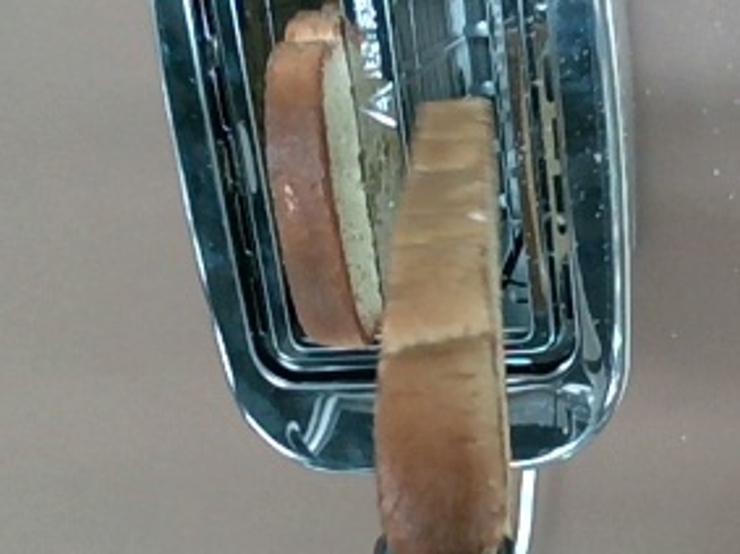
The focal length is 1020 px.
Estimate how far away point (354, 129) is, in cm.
32.0
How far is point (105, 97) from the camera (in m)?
0.541
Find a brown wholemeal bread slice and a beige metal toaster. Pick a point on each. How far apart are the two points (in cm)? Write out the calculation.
Brown wholemeal bread slice: at (443, 356), depth ≈ 12.9 cm
Beige metal toaster: at (380, 105), depth ≈ 33.7 cm
Gap across the image ≈ 6.3 cm
Depth gap = 33.7 - 12.9 = 20.8 cm
Straight-line distance = sqrt(gap across the image^2 + depth gap^2) = sqrt(6.3^2 + 20.8^2) = 21.7 cm
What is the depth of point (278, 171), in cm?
29.5
